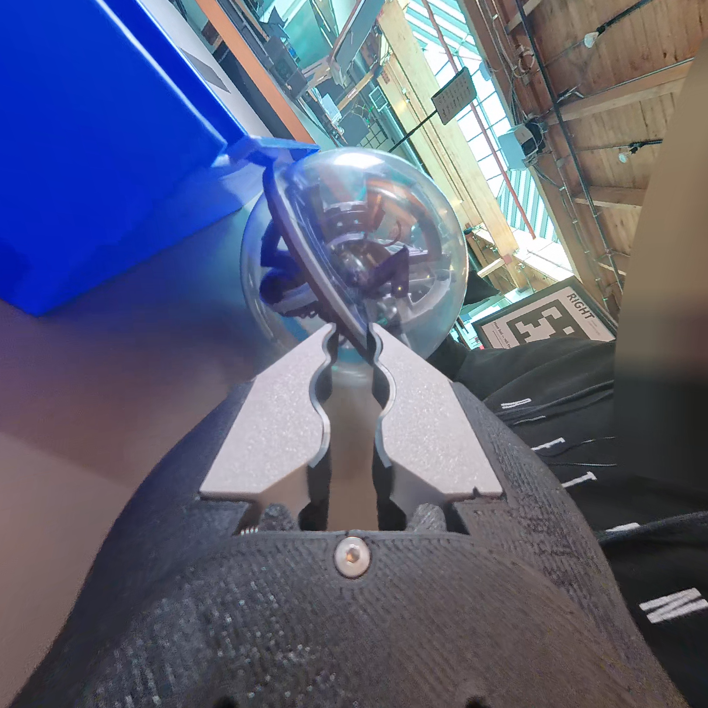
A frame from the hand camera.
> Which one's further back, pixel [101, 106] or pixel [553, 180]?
pixel [553, 180]
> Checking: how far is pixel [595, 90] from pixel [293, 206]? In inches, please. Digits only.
212.5
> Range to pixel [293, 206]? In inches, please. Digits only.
5.4
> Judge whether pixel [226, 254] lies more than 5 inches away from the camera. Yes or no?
yes
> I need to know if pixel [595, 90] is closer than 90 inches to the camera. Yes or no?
no
